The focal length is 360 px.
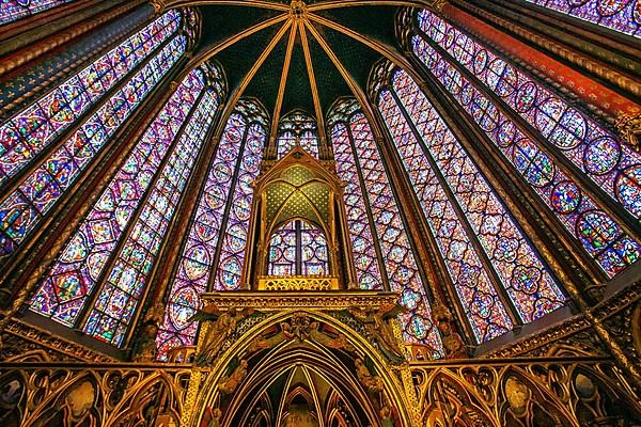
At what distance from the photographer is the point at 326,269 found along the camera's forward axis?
9352 mm

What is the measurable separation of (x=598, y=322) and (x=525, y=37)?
5078mm

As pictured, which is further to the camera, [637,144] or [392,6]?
[392,6]

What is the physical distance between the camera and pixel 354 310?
454cm

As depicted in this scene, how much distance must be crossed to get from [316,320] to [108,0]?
7738mm

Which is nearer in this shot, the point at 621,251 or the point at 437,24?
the point at 621,251

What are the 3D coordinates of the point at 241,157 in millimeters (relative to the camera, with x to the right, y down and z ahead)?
(-2661, -1901, 12086)

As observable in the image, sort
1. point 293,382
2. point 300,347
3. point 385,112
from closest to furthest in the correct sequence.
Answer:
point 300,347
point 293,382
point 385,112

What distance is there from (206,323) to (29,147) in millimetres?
4607

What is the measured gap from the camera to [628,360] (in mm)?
4422

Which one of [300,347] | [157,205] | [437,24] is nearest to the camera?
[300,347]

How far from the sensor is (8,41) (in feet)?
17.0

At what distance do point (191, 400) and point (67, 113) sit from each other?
6.16 meters

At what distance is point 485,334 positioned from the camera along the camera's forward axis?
708cm

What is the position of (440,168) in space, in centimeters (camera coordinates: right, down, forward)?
(314, -119, 933)

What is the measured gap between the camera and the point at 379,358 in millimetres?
4043

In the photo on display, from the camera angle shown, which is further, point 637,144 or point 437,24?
point 437,24

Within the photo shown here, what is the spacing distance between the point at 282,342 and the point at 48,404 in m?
2.41

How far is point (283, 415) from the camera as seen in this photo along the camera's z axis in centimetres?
523

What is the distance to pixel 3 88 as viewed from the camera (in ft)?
17.2

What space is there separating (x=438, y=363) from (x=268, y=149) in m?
6.44

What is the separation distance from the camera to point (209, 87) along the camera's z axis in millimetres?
12320

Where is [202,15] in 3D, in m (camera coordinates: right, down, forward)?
(-3.90, -6.55, 11.79)
